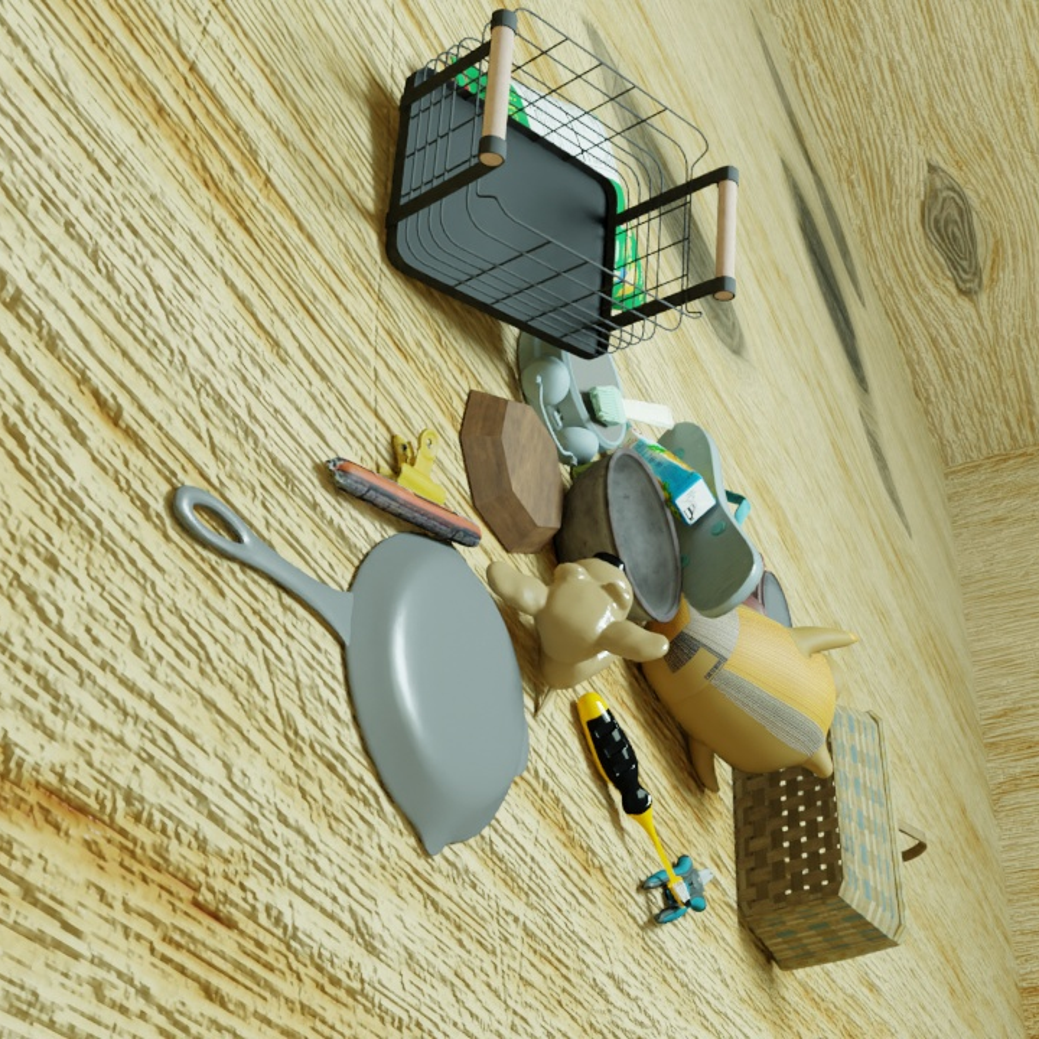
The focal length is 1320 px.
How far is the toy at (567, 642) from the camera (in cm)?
93.8
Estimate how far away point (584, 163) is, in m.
0.888
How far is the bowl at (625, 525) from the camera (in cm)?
107.3
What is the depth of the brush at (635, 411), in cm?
116.8
